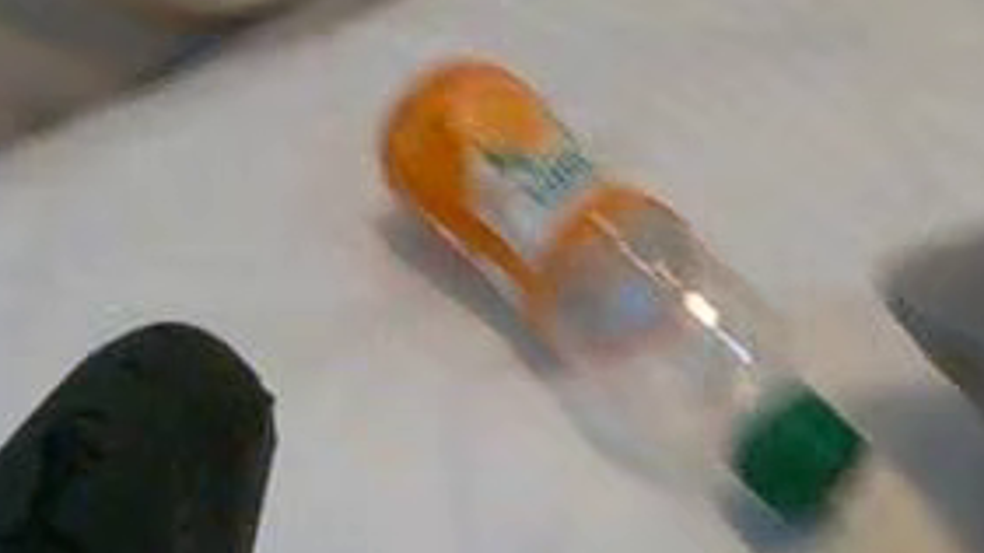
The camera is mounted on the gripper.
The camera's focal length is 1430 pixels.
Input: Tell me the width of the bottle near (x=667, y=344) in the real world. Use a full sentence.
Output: The real width of the bottle near (x=667, y=344) is roughly 5.3 centimetres.
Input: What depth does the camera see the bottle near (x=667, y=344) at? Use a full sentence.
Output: The bottle near (x=667, y=344) sits 40.6 centimetres from the camera.
